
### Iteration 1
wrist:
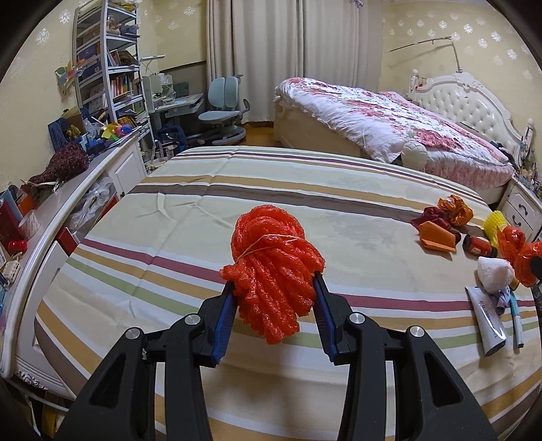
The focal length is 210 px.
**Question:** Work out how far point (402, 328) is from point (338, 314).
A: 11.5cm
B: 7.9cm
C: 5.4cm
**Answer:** A

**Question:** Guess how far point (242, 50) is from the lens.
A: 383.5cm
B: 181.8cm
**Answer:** B


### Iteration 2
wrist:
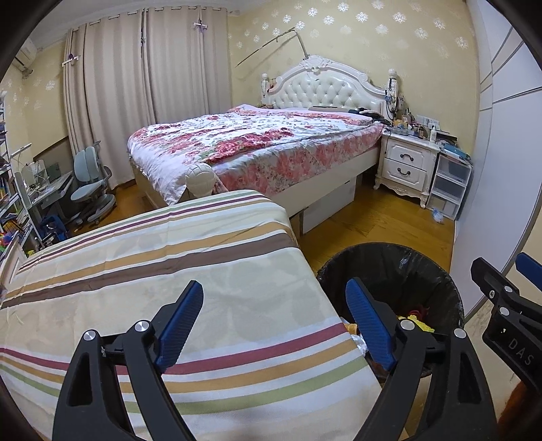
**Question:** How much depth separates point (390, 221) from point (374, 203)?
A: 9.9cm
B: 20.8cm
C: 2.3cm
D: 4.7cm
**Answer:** B

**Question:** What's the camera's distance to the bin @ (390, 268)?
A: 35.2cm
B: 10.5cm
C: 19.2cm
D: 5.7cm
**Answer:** A

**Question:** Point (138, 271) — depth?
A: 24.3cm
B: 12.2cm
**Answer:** A

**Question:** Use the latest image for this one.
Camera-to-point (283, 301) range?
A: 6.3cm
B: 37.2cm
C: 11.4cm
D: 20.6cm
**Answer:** D

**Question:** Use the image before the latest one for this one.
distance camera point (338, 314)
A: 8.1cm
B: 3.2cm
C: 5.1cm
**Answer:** A

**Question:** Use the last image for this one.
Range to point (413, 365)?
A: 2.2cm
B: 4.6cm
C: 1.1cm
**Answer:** B

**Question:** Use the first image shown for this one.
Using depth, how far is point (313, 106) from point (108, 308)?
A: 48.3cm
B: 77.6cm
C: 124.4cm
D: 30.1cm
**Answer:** C

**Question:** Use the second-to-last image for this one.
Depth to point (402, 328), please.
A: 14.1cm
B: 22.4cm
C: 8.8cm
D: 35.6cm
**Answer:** A

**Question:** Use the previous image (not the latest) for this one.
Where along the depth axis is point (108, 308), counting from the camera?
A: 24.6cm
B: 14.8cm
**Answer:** B

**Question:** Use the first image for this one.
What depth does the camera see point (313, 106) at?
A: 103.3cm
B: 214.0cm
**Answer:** A

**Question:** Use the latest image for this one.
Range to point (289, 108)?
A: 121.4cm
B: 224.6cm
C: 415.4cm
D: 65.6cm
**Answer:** B

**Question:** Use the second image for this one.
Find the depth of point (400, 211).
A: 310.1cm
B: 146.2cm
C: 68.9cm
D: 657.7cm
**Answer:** B

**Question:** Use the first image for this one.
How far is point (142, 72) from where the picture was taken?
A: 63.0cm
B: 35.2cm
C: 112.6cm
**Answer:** C

